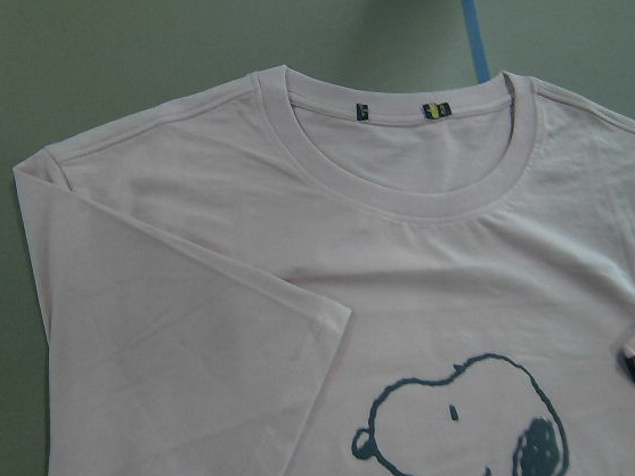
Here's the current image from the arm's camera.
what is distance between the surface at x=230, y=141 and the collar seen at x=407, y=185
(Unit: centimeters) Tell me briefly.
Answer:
Around 11.4 centimeters.
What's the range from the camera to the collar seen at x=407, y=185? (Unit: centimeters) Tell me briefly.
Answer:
Looks like 33.8 centimeters.
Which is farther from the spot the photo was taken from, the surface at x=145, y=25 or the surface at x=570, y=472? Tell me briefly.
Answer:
The farther one is the surface at x=145, y=25.
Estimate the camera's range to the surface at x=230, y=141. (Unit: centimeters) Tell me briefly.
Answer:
It's 32.8 centimeters away.
